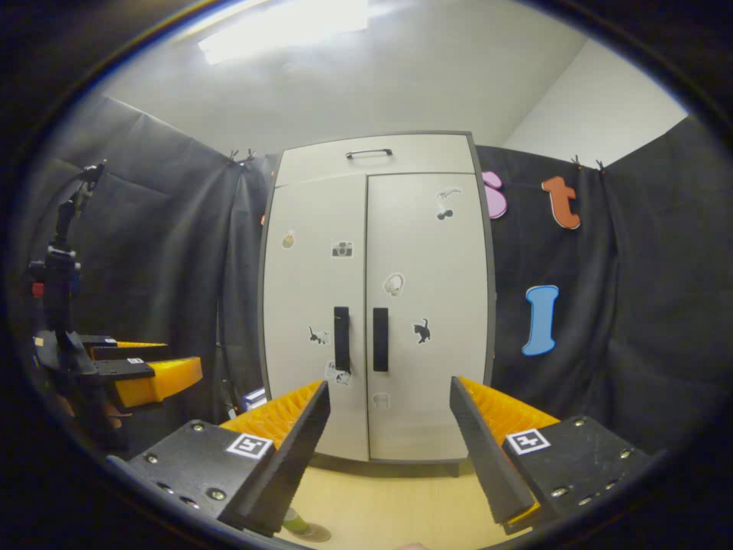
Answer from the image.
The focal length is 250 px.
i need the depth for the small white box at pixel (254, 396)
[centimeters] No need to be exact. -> Close to 60 centimeters.
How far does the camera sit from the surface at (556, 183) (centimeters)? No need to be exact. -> About 78 centimeters from the camera.
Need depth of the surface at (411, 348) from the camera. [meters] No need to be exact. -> Estimated at 0.47 meters.
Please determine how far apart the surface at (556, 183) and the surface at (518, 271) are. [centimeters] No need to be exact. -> It's about 53 centimeters.
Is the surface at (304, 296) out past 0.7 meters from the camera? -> no
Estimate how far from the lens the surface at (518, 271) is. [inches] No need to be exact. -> Depth: 31 inches.
